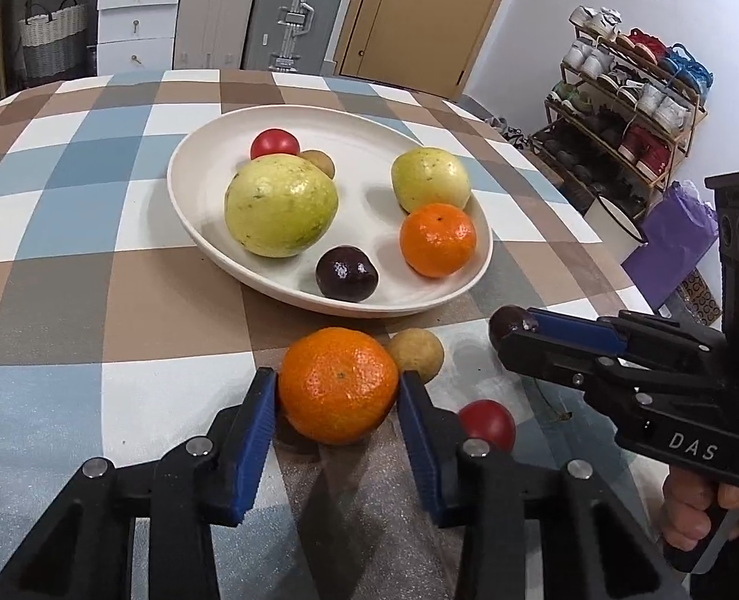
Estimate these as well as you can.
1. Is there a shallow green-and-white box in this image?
No.
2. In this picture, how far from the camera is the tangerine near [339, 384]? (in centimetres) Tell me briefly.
The depth at the tangerine near [339, 384] is 11.0 cm.
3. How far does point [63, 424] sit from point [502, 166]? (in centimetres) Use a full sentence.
The real-world distance between point [502, 166] and point [63, 424] is approximately 44.4 cm.
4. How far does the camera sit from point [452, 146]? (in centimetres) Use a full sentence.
From where the picture was taken, point [452, 146] is about 36.5 cm away.
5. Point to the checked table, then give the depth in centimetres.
[56, 298], 11.6 cm
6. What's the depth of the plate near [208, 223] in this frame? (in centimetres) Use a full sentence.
The camera is separated from the plate near [208, 223] by 17.0 cm.
